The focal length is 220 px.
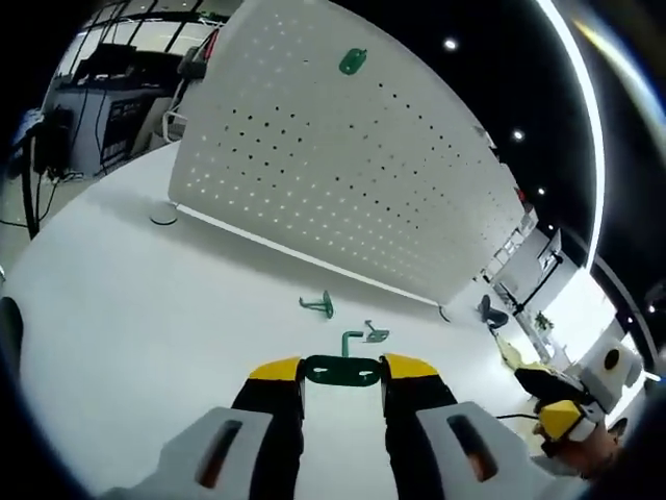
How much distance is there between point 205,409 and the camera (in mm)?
127

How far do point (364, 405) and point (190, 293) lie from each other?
0.799ft

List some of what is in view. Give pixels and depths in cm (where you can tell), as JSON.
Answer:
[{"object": "hook assembly", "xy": [343, 370], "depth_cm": 10.0}, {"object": "white perforated mounting plate", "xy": [343, 167], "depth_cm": 30.6}, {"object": "white table", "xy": [124, 292]}]

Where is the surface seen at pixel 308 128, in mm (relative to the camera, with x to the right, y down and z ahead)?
(-41, -172, 262)

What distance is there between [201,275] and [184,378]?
13.4 centimetres

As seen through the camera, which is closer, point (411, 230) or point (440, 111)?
point (440, 111)

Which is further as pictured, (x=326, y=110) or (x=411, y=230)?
(x=411, y=230)

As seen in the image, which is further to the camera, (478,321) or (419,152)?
(478,321)

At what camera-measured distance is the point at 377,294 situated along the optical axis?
444mm

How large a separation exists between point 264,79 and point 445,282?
0.57 m

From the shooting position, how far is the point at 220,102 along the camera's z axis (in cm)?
21.1

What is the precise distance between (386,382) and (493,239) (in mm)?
543

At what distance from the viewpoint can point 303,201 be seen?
329mm

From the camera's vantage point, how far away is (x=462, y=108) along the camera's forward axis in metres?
2.36

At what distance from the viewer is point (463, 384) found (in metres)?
0.35

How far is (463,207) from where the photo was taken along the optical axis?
15.16 inches

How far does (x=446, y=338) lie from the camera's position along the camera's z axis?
1.525 ft

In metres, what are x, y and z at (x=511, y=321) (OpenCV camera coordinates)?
(1.251, 0.477, 1.175)
